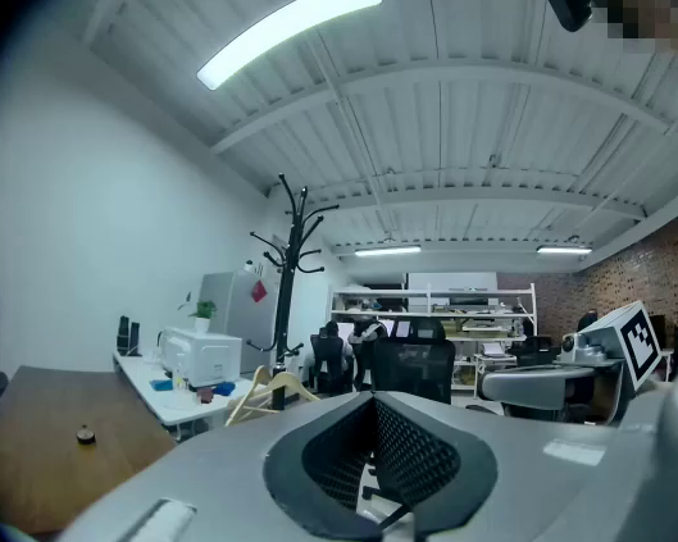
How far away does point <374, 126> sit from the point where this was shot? 152.8 cm
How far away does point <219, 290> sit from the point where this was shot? 147.4 cm
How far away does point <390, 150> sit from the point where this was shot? 175.8 cm
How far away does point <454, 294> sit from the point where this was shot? 300.0 cm
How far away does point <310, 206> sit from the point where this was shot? 284.1 cm
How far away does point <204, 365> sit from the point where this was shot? 78.4 cm
